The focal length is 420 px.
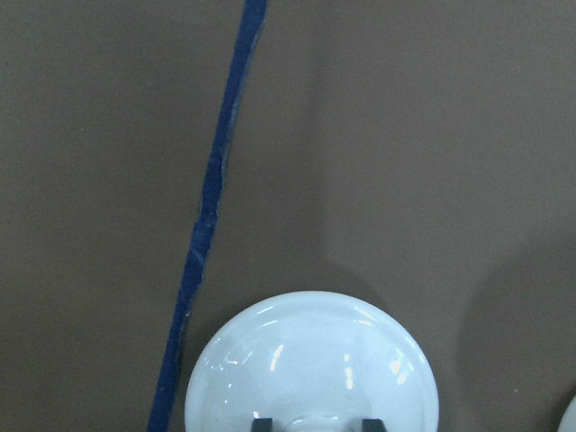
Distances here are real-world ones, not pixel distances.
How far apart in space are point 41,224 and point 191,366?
0.092 meters

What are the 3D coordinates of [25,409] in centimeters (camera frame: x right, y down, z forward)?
(-12.3, 9.0, 19.4)

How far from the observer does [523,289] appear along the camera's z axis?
18.7cm

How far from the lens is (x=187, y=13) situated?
169 mm

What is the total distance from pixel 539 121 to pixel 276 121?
0.365 feet

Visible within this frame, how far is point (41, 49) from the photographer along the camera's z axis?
0.172 m

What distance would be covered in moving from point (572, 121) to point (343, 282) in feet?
0.392

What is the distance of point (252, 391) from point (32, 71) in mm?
160

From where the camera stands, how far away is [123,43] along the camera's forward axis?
6.74 inches

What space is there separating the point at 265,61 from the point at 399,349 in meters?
0.130

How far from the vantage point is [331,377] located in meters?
0.166

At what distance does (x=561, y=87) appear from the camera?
0.175m

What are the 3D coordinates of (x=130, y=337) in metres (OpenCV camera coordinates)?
(-0.071, 0.055, 0.190)

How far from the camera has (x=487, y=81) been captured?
0.174 meters

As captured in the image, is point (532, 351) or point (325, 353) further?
point (532, 351)

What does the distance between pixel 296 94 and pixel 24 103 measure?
0.375ft

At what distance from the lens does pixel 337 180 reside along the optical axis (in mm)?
180

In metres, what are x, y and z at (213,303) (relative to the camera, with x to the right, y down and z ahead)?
(-0.033, 0.038, 0.187)

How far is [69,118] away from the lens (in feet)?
0.578

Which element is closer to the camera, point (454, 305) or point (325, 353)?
point (325, 353)
